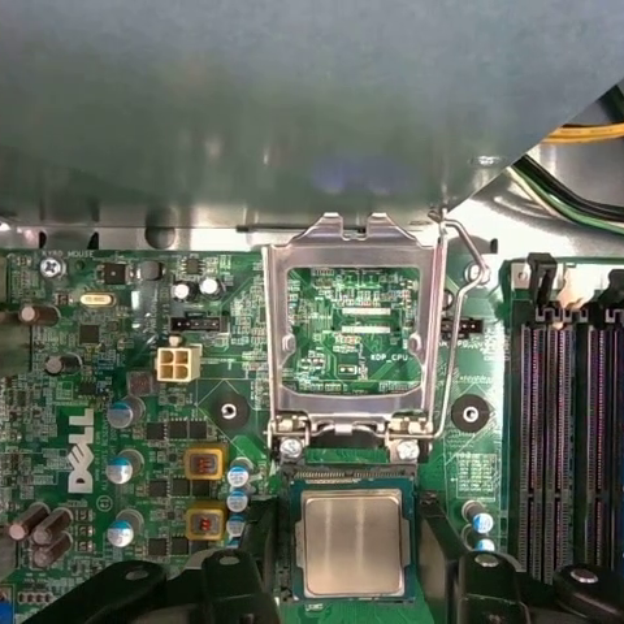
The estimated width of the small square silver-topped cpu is 0.033m.
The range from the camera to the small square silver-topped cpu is 0.153m.
